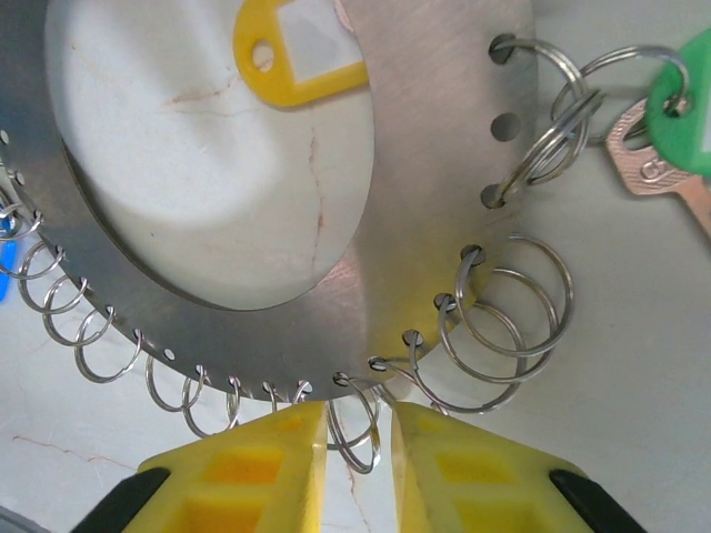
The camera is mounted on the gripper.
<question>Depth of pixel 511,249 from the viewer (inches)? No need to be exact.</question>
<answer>About 3 in.</answer>
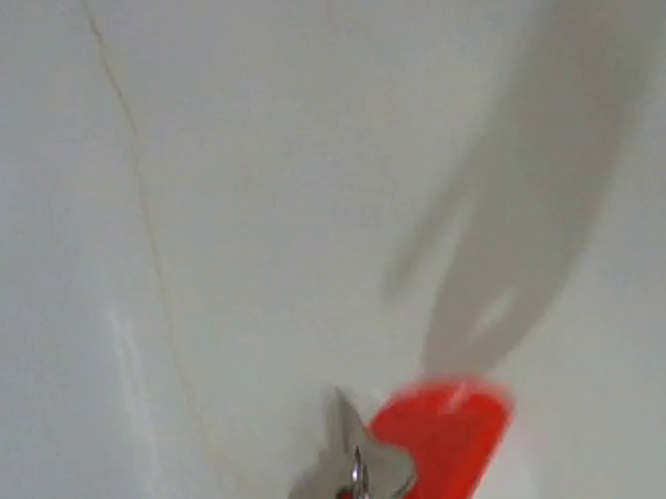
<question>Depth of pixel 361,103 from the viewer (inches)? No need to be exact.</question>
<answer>About 6 in.</answer>
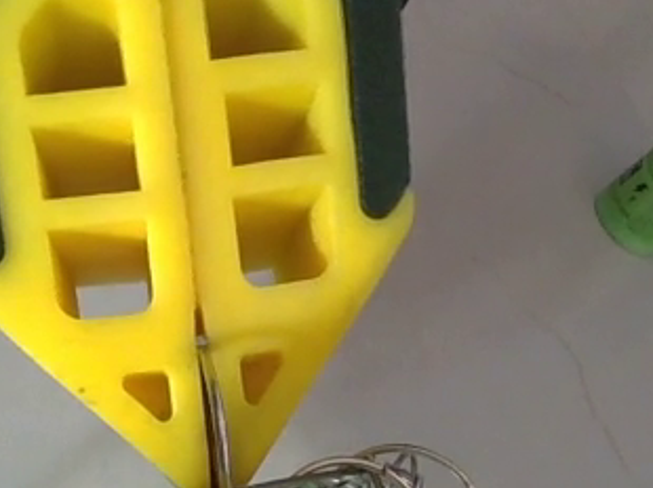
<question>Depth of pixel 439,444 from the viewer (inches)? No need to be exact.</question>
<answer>About 14 in.</answer>
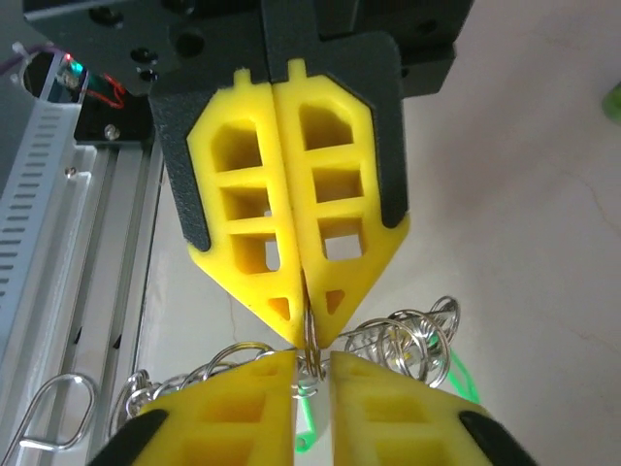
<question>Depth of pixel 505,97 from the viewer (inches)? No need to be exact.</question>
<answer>About 16 in.</answer>
